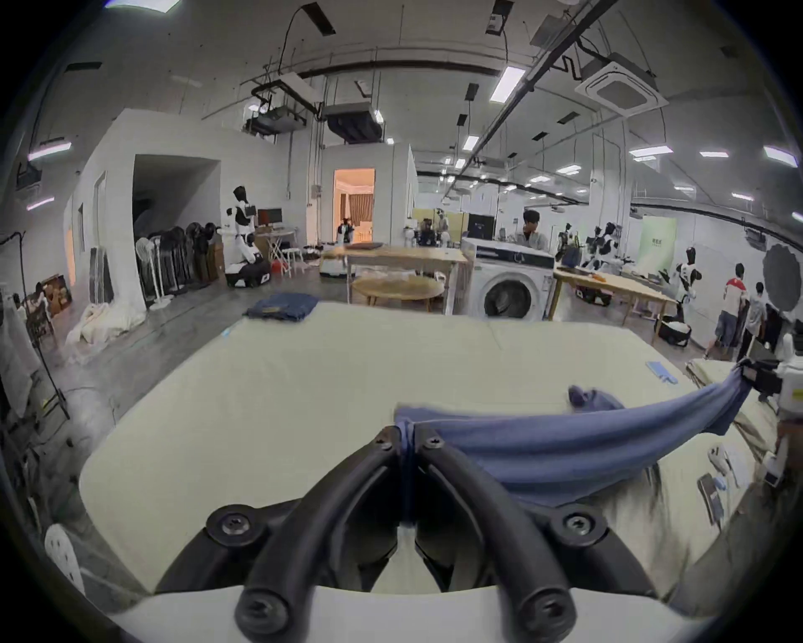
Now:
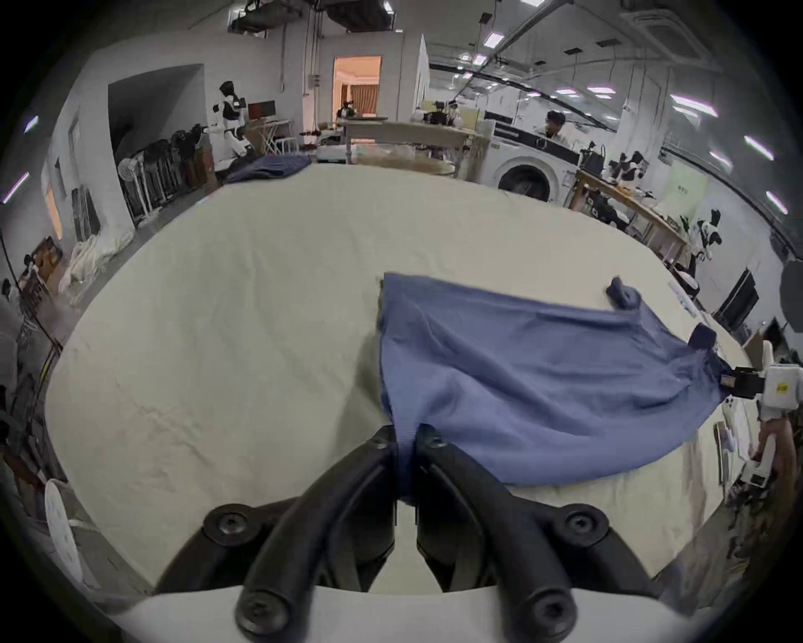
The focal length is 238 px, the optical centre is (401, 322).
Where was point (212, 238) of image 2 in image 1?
[244, 386]
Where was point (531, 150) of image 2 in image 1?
[510, 265]
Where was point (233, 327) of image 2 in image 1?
[281, 477]
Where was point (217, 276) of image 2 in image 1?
[258, 430]
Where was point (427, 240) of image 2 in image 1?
[420, 399]
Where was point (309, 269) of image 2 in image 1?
[332, 433]
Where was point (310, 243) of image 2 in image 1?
[330, 406]
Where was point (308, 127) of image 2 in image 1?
[311, 238]
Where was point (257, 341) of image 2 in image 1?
[302, 490]
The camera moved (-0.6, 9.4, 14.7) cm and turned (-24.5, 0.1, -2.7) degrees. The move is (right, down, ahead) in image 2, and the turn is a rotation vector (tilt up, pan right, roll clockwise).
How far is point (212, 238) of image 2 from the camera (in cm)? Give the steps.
In image 1: (244, 386)
Lens distortion: too large to triangulate
Estimated depth ≈ 37.1 cm
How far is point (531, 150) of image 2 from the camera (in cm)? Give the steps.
In image 1: (510, 265)
Lens distortion: too large to triangulate
Estimated depth ≈ 101.1 cm
